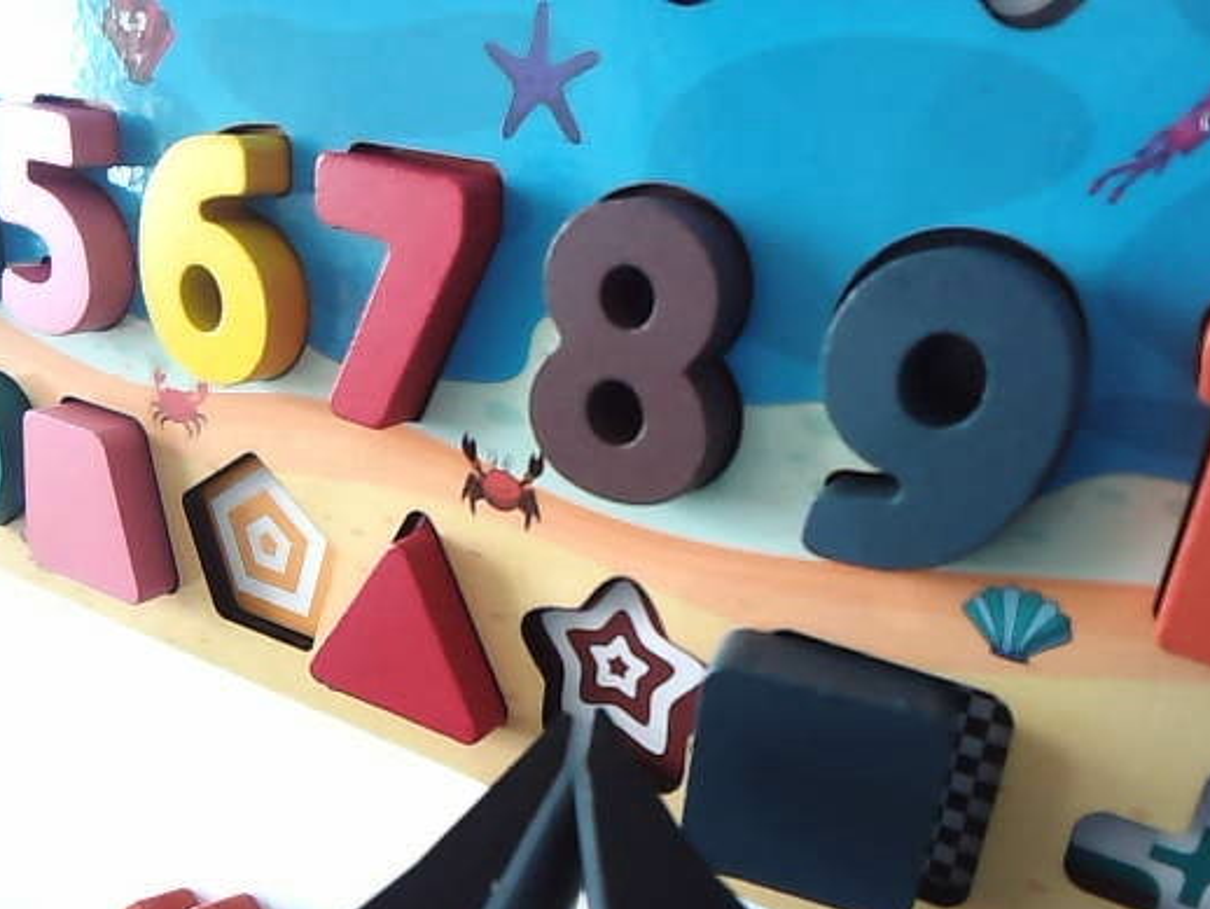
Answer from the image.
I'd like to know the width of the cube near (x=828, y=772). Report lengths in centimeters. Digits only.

4.4

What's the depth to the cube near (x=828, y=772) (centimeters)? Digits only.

13.9

